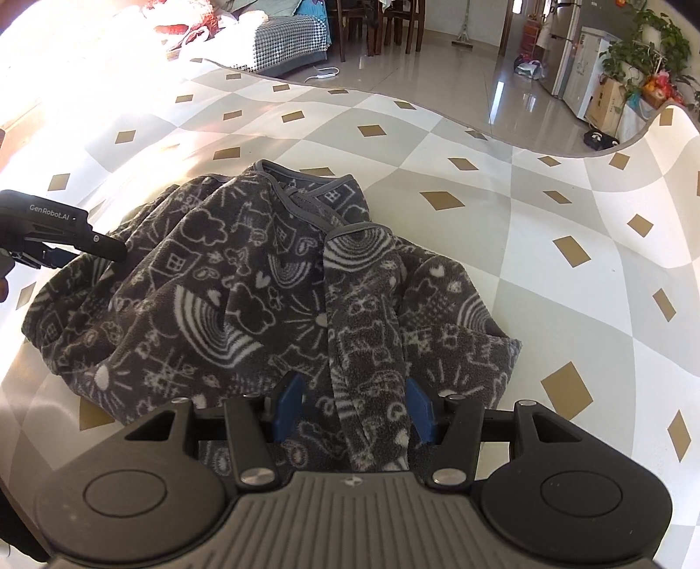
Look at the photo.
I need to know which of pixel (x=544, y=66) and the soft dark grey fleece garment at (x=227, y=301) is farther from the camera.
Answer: pixel (x=544, y=66)
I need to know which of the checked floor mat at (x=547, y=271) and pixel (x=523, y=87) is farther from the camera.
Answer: pixel (x=523, y=87)
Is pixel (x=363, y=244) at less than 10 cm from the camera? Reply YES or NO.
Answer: NO
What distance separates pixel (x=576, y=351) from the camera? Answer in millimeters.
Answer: 243 mm
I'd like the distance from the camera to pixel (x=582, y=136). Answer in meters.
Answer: 1.391 m
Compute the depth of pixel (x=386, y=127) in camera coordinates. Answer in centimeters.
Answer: 53.7 cm
